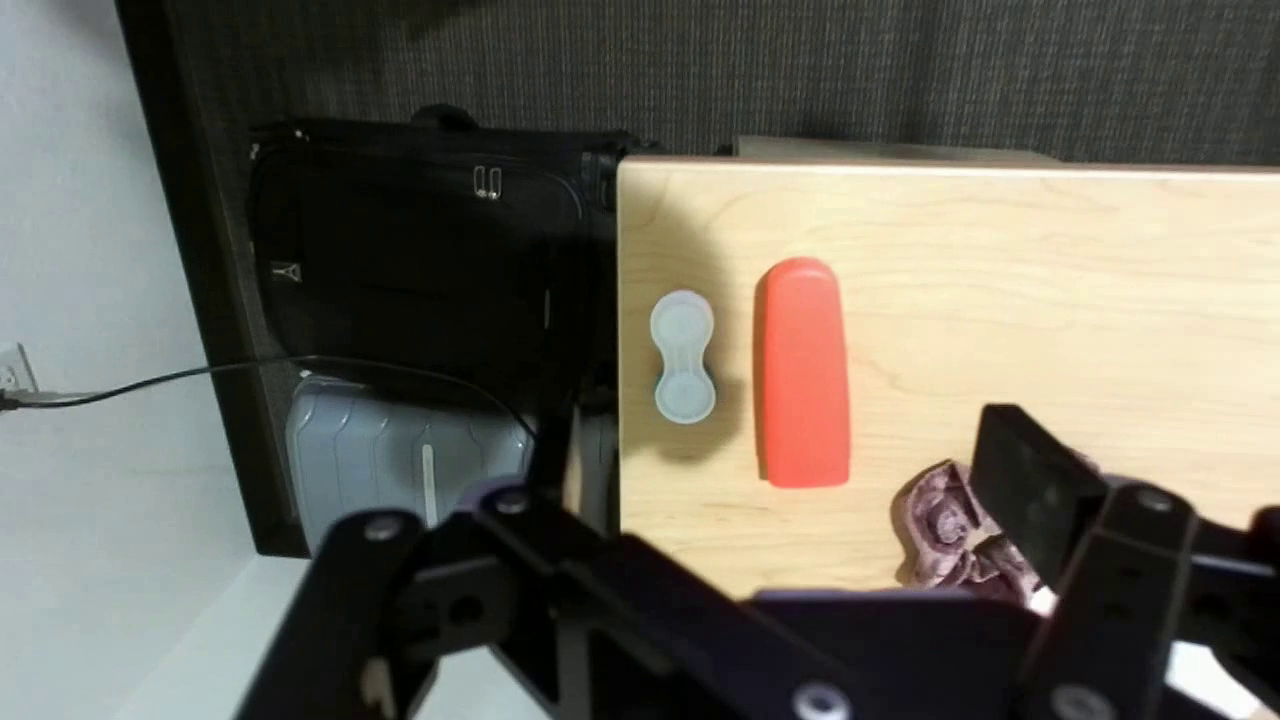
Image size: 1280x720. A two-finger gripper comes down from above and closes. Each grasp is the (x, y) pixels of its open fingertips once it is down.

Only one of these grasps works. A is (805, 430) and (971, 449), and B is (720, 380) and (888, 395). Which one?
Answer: B

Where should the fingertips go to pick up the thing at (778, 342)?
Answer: [[739, 375], [868, 368]]

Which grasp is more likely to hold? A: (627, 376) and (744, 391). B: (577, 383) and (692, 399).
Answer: A

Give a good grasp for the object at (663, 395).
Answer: [[638, 352], [731, 352]]

